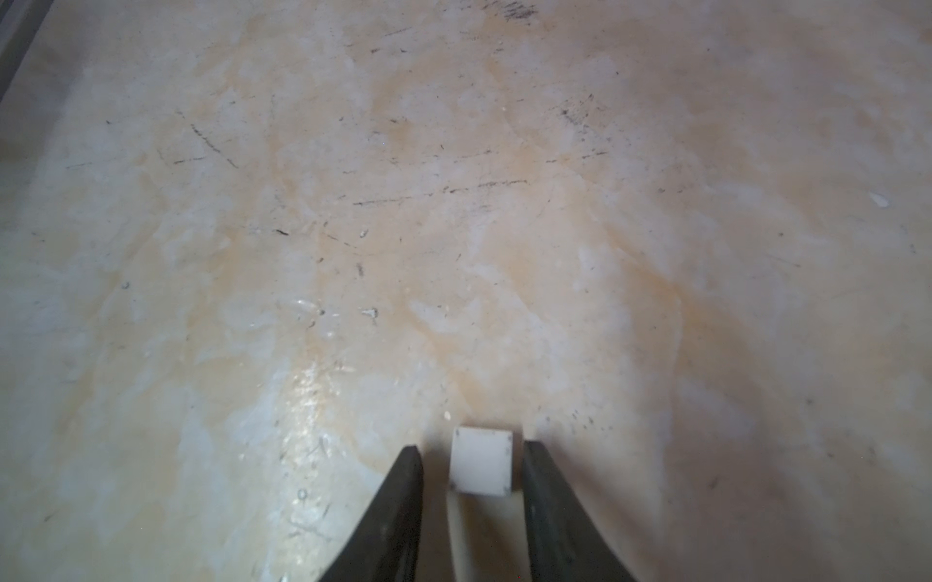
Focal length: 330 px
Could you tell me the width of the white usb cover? 19 millimetres
